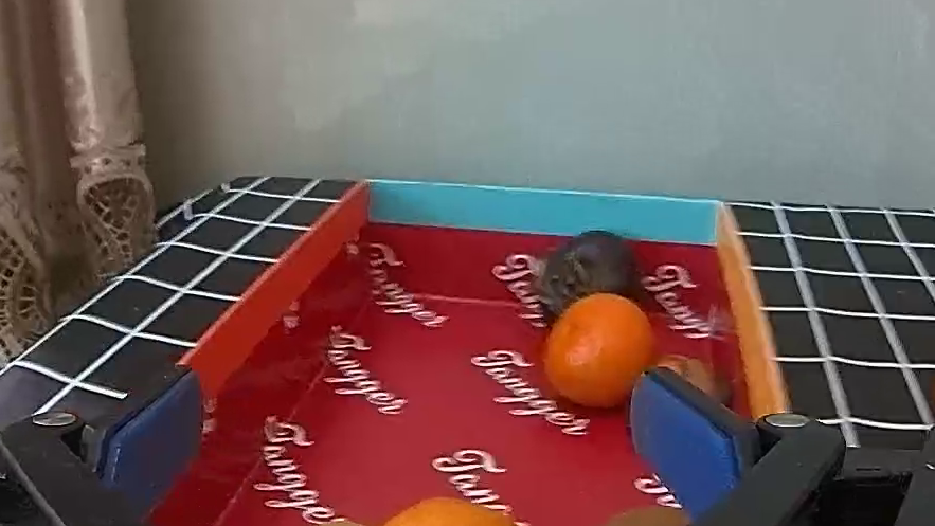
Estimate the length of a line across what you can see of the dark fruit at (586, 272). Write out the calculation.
Actual span ≈ 4.5 cm
Endpoints: (537, 286), (636, 259)
Span in the image = √((636 - 537)² + (286 - 259)²) = 103 px
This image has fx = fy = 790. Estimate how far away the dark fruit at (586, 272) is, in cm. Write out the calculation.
Depth = focal length · actual span / span in the image = 790 · 4.5 / 103 = 34.5 cm
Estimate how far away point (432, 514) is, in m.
0.163
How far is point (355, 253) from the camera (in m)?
0.361
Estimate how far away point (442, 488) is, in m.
0.251
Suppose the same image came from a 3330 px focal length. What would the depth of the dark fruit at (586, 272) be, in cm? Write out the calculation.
Depth = focal length · actual span / span in the image = 3330 · 4.5 / 103 = 145.5 cm
